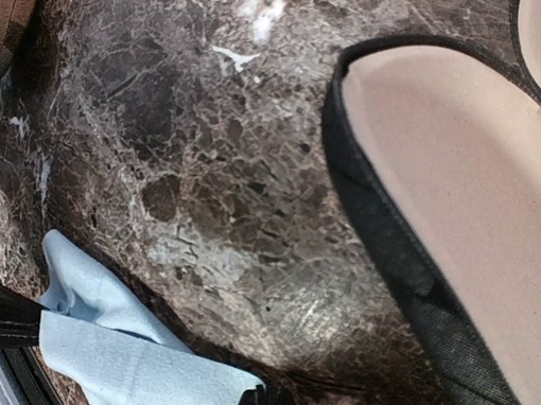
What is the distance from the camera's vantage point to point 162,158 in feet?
0.38

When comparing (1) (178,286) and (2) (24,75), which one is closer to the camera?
(1) (178,286)

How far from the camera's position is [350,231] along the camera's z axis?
3.54 inches

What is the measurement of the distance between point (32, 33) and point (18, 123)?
5.6 centimetres

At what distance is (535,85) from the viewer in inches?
2.49

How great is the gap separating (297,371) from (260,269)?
0.03 metres

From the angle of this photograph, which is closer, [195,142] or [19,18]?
[195,142]

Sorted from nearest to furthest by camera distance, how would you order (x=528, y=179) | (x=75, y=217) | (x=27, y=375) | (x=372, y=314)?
1. (x=528, y=179)
2. (x=372, y=314)
3. (x=75, y=217)
4. (x=27, y=375)

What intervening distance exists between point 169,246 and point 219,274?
0.02 metres

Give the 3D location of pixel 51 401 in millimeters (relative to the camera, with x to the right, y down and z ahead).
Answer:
(-121, 109, 155)

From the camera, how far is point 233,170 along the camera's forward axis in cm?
10.5

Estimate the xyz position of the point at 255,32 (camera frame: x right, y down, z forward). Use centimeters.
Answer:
(-0.5, -5.2, 10.3)

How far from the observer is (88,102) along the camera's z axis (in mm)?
136

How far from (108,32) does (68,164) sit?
0.196ft

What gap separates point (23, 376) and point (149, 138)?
0.558 feet

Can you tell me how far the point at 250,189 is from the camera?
0.10m

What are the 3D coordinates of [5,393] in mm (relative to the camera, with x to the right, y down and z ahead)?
(-173, 123, 170)

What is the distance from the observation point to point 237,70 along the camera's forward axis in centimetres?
10.5

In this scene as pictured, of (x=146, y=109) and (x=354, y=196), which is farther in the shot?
(x=146, y=109)

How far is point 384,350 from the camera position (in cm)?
8.5

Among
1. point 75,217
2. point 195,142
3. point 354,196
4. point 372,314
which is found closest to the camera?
point 354,196

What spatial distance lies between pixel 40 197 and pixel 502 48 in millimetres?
189

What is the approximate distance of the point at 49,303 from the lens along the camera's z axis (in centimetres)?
13.3
